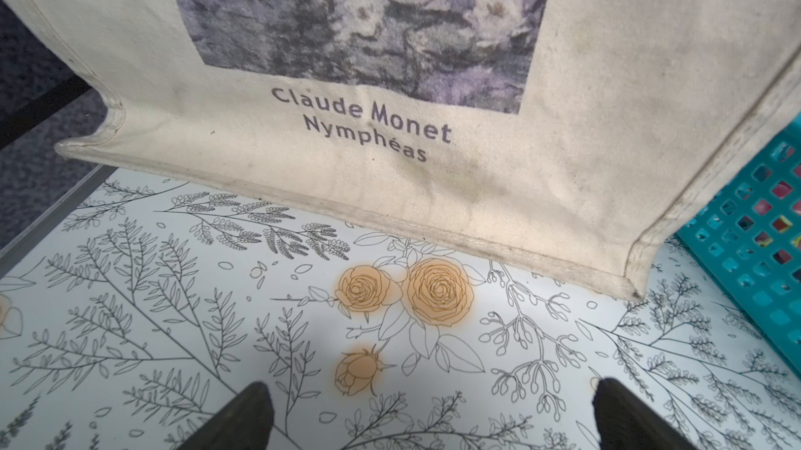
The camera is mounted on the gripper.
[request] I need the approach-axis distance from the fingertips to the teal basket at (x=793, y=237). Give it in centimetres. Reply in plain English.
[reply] Roughly 8.4 centimetres.
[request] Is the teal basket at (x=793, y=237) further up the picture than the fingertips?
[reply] Yes.
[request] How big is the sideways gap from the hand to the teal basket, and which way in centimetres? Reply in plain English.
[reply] 18.9 centimetres right, roughly.
